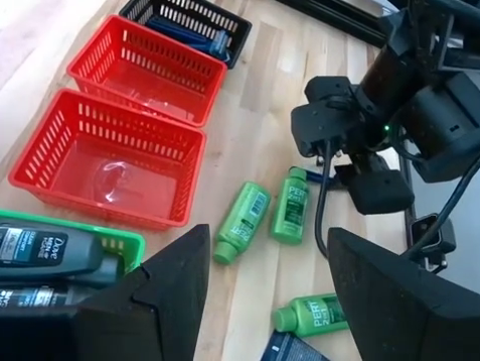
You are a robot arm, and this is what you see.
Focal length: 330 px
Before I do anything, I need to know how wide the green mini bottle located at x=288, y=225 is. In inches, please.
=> My estimate is 1.3 inches.
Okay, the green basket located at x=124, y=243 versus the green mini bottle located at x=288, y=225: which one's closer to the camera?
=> The green basket is in front.
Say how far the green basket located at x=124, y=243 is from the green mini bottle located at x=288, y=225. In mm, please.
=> That's roughly 179 millimetres.
